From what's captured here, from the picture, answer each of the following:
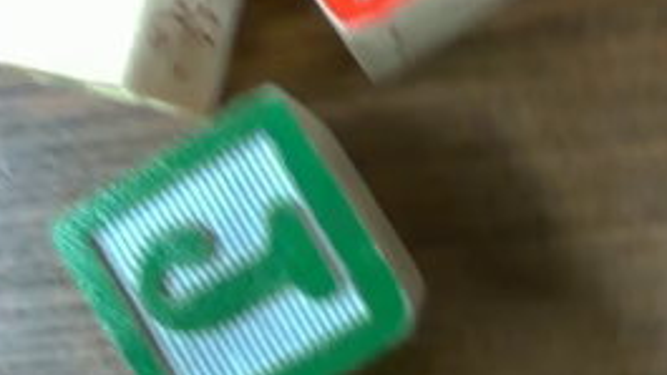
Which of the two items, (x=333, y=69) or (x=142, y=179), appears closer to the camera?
(x=142, y=179)

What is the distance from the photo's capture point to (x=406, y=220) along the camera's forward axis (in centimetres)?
11.6

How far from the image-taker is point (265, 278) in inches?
3.48

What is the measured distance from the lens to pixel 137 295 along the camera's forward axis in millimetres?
91

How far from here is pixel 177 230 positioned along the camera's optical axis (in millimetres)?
90

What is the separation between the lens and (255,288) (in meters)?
0.09

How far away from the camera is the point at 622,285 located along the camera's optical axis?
11.1 cm

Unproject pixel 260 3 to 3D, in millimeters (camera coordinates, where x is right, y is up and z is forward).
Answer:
(-10, 26, 120)

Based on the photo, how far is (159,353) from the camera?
3.57 inches

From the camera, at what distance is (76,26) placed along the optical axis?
92mm

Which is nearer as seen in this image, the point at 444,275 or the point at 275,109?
the point at 275,109

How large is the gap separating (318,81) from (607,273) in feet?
0.16

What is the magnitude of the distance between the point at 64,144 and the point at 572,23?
0.07 meters

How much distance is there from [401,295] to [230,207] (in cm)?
2.0

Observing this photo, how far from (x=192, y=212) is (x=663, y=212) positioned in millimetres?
65

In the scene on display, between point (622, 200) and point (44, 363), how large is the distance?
3.41 inches

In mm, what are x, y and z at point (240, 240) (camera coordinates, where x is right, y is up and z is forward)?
(-10, -6, 89)

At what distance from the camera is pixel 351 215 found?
87 millimetres

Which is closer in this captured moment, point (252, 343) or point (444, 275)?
point (252, 343)

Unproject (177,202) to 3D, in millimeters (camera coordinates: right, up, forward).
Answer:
(-16, -2, 90)
